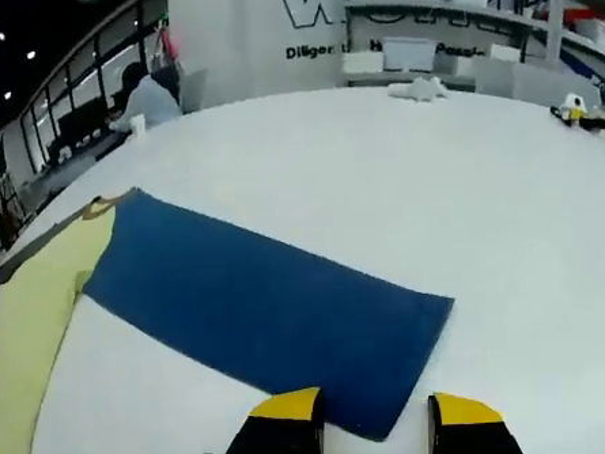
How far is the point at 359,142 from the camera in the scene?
39.3 cm

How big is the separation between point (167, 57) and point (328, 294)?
2.909m

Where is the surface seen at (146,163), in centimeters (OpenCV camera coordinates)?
(-34.6, -14.3, 55.2)

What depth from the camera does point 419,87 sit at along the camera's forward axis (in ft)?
1.999

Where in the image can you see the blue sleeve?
[260, 310]

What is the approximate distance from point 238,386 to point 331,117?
51.0 cm

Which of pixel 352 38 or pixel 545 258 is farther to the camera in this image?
pixel 352 38

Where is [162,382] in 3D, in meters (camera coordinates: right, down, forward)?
(-0.090, 0.086, 0.140)

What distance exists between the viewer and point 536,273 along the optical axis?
0.484ft

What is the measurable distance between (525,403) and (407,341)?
7.1 cm

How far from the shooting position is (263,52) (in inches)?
91.18

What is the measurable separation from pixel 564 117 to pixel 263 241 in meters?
0.779

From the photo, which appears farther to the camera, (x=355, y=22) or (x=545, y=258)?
(x=355, y=22)

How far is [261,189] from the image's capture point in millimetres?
312

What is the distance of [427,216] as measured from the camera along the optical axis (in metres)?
0.221

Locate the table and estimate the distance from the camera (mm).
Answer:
(573,263), 145 mm

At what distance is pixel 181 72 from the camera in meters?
2.313

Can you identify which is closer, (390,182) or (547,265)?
(547,265)

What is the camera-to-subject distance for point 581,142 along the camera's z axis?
1.241 feet
